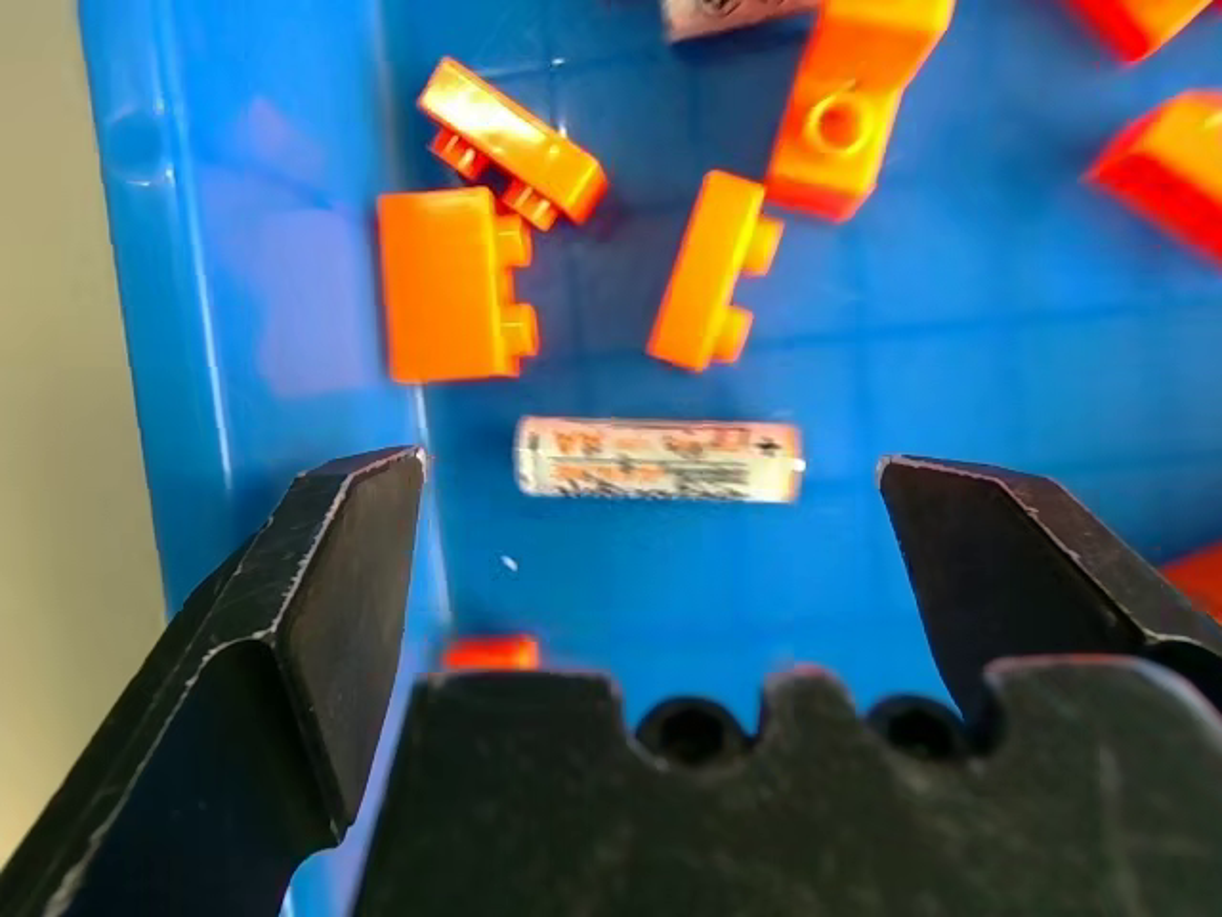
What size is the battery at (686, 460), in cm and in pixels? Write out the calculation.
Actual size ≈ 4.8 cm
Edges: (514, 455), (804, 464)
Size in the image = √((804 − 514)² + (464 − 455)²) = 290 px
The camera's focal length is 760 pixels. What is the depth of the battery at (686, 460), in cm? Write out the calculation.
Depth = focal length × actual size ÷ size in the image = 760 × 4.8 ÷ 290 = 12.6 cm
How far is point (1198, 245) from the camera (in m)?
0.125
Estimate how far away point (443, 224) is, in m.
0.122
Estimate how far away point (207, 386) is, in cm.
8.4
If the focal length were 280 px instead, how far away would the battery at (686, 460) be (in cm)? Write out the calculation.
Depth = focal length × actual size ÷ size in the image = 280 × 4.8 ÷ 290 = 4.6 cm
